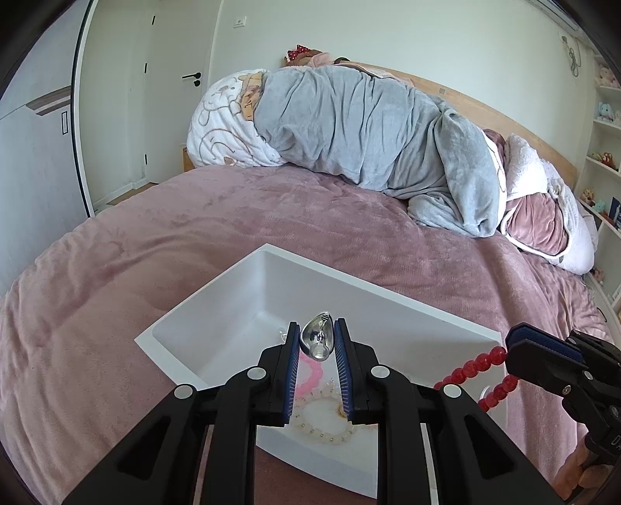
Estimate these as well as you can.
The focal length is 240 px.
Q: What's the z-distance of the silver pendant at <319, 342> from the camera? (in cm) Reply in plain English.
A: The distance from the camera to the silver pendant at <319, 342> is 11.4 cm.
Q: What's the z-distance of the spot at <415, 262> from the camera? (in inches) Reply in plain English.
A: The spot at <415, 262> has a depth from the camera of 17.0 in.
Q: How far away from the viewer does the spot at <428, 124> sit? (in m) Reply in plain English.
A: From where the picture was taken, the spot at <428, 124> is about 0.580 m away.
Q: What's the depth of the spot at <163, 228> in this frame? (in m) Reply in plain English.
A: The distance between the lens and the spot at <163, 228> is 0.385 m.
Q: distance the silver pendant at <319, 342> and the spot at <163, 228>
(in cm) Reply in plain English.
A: The real-world distance between the silver pendant at <319, 342> and the spot at <163, 228> is approximately 40.9 cm.
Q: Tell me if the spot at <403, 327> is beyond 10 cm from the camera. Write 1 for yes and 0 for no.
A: 1
